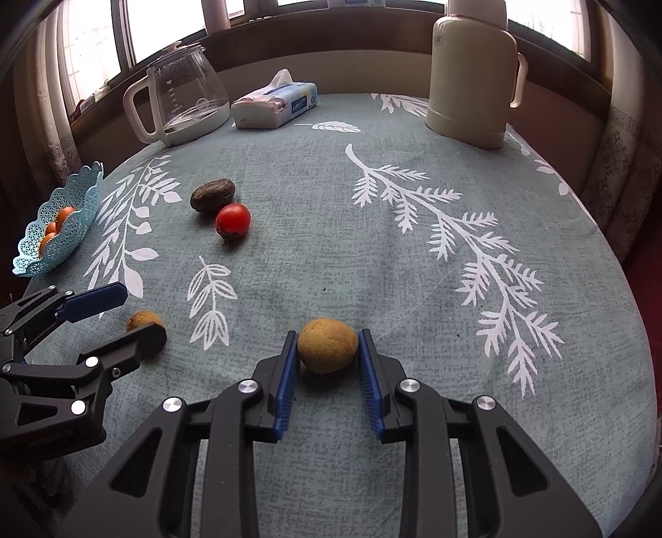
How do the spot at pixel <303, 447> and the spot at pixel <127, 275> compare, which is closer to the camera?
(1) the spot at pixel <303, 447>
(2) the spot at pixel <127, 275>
1
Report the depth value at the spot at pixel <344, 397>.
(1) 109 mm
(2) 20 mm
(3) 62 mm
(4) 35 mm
1
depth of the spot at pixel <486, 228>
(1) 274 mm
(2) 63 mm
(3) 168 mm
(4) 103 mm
3
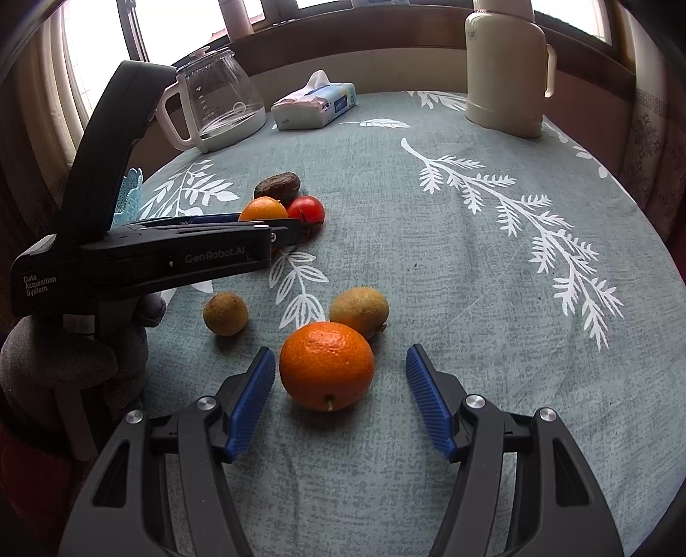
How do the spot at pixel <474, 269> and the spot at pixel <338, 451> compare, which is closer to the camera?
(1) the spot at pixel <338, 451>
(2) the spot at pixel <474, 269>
1
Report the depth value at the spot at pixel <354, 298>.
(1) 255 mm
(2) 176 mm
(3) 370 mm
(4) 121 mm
4
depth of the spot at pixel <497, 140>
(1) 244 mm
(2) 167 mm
1
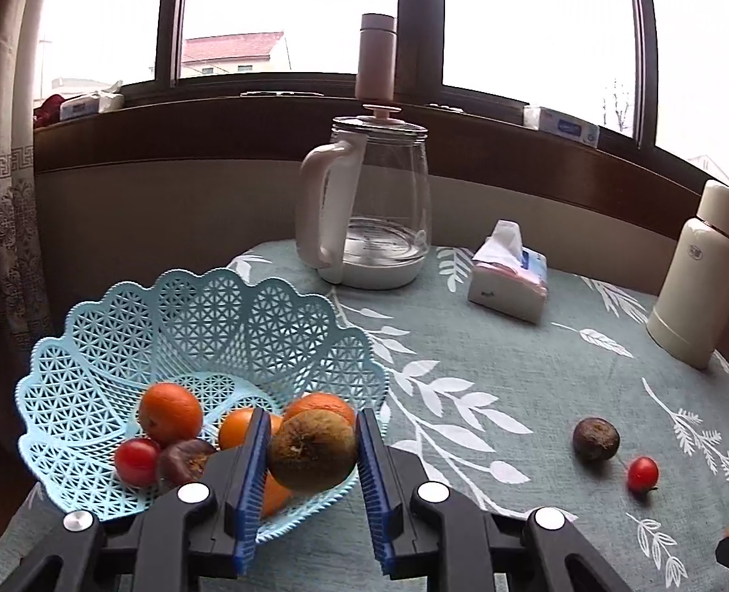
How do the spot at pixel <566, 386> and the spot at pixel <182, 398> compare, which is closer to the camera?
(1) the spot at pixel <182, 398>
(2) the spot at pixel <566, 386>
1
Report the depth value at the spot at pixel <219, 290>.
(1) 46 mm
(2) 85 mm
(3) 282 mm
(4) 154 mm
3
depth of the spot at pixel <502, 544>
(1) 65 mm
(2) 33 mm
1
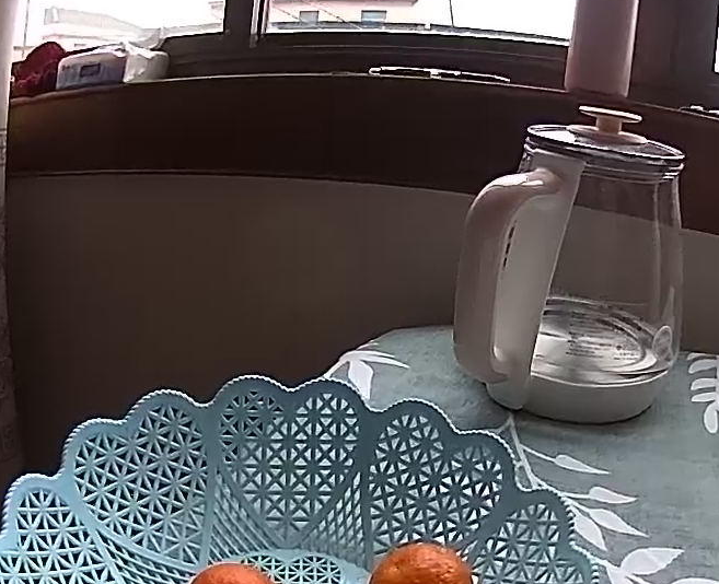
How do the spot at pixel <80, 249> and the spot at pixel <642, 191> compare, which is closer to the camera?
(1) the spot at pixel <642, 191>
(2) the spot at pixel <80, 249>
1
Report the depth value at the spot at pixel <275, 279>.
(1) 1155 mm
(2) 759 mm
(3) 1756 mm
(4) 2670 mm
2
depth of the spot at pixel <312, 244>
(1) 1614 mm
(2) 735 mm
2
